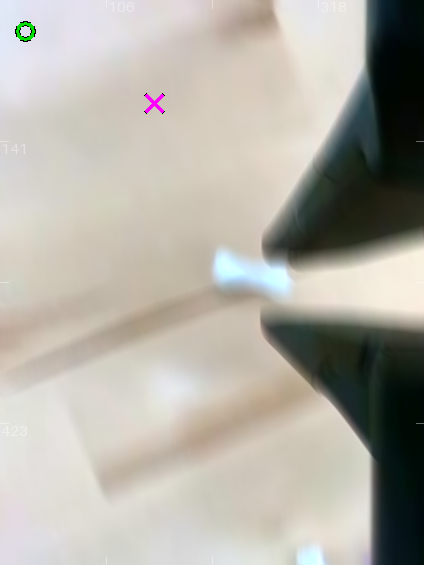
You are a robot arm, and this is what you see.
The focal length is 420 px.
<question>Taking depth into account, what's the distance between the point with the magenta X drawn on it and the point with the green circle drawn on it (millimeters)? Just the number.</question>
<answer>43</answer>
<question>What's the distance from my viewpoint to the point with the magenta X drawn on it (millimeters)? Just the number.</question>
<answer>139</answer>
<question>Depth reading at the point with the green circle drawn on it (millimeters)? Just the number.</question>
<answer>135</answer>
